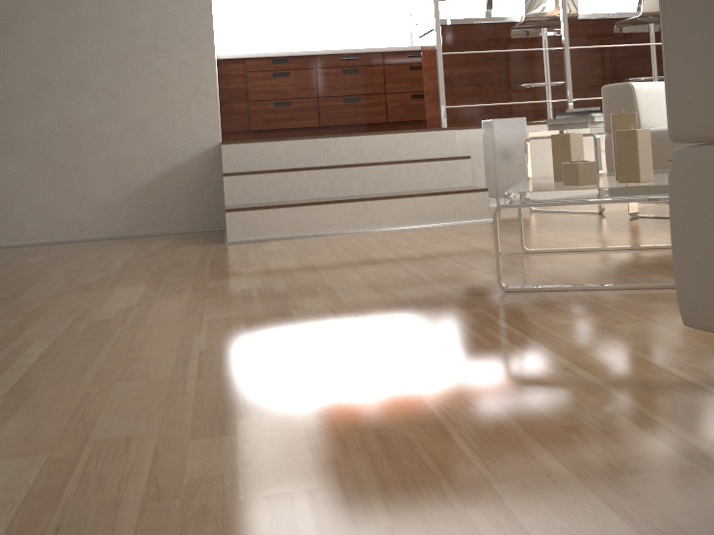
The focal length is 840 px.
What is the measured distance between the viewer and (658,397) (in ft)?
4.10

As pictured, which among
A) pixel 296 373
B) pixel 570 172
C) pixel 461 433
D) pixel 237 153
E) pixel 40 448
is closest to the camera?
pixel 461 433

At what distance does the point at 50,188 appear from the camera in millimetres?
4317

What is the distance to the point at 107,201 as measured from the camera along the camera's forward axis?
4.36 metres

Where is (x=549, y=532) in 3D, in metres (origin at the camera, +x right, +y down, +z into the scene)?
(0.19, 0.26, 0.88)

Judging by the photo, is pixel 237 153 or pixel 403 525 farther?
pixel 237 153

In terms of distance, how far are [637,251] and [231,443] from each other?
1.79 m

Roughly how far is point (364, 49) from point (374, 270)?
16.7 feet

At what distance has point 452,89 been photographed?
5857mm

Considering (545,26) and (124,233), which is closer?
(124,233)

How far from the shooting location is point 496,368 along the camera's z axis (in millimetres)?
1472

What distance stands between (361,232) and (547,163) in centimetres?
145

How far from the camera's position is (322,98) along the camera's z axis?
7395 mm

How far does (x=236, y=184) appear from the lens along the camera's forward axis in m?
3.96

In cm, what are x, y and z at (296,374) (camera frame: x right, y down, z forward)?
(-11, 18, 153)

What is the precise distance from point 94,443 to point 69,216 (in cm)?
331

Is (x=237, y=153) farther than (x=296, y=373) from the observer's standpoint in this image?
Yes

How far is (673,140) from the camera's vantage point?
33.0 inches

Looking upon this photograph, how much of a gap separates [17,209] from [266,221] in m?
1.41

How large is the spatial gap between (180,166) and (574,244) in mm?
2286

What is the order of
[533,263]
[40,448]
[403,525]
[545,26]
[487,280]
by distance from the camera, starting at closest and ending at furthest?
[403,525] → [40,448] → [487,280] → [533,263] → [545,26]

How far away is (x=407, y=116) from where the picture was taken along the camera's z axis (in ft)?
24.7

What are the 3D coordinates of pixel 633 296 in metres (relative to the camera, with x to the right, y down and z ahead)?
(0.64, 0.07, 1.96)
